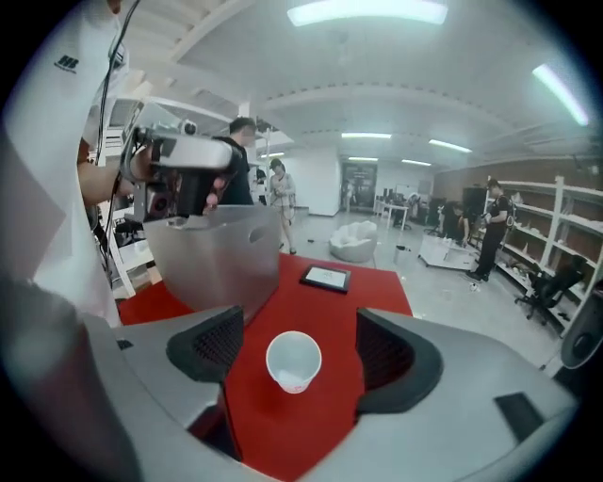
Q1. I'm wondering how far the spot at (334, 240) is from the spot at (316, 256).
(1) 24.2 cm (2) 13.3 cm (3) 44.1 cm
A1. 3

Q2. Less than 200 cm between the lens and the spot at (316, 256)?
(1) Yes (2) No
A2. 2

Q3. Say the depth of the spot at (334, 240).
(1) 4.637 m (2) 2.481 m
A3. 2

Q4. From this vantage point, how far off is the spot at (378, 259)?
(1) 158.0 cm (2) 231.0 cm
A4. 2

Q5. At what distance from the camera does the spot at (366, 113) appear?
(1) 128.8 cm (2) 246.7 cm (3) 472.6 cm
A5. 2

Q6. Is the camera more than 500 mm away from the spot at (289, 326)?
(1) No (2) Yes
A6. 1

